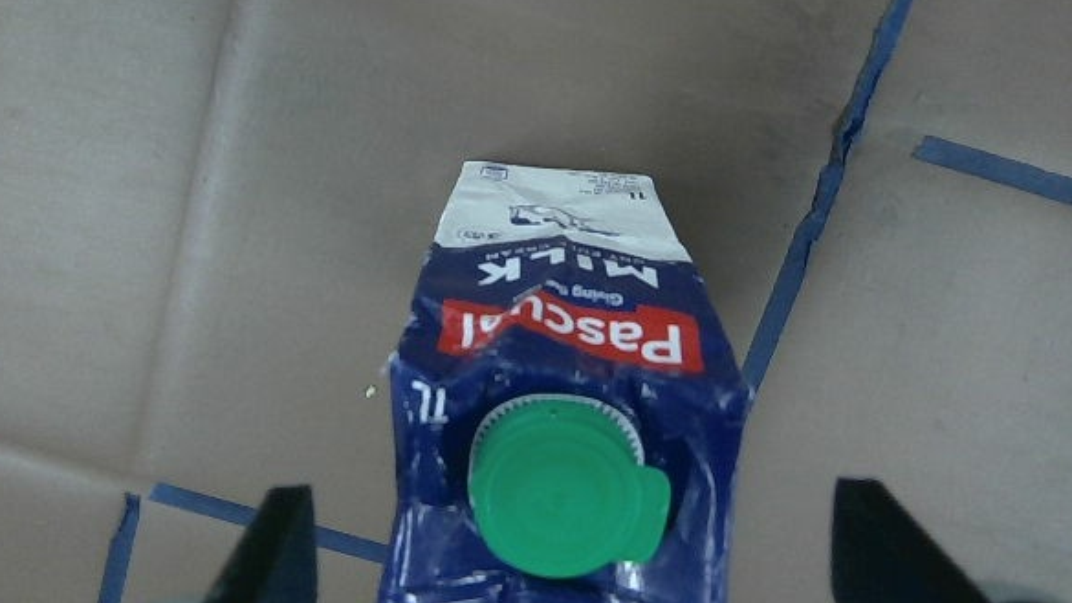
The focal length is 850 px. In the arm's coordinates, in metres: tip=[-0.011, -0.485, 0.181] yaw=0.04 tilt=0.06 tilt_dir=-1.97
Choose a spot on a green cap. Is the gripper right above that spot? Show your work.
Green cap: pixel (565, 501)
Going straight down, the gripper lands at: (568, 501)
Error right in the image ≈ -0.001 m
Error up in the image ≈ 0.004 m
Image right, in the arm's axes = (cos(yaw), sin(yaw)) = (cos(0.04), sin(0.04)) = (0.999, 0.040)
Image up, in the arm's axes = (-sin(yaw), cos(yaw)) = (-0.040, 0.999)
Move = error right × image right + error up × image up = -0.001 × (0.999, 0.040) + 0.004 × (-0.040, 0.999) = (-0.001, 0.004) m
New position = tip + move = (-0.011, -0.485) + (-0.001, 0.004) = (-0.012, -0.481) m
Distance to move = √((-0.001)² + 0.004²) = 0.004 m
Lined up (within 0.02 m)? 0.004 < 0.02, so yes
